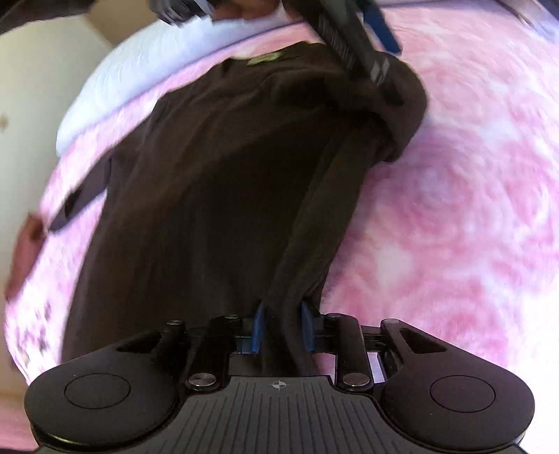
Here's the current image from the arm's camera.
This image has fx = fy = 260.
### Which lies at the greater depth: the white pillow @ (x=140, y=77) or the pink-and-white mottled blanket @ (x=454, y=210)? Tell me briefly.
Looks like the white pillow.

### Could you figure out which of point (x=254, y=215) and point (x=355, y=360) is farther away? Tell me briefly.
Point (x=254, y=215), by depth.

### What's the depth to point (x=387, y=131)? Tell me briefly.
It's roughly 7.6 in from the lens.

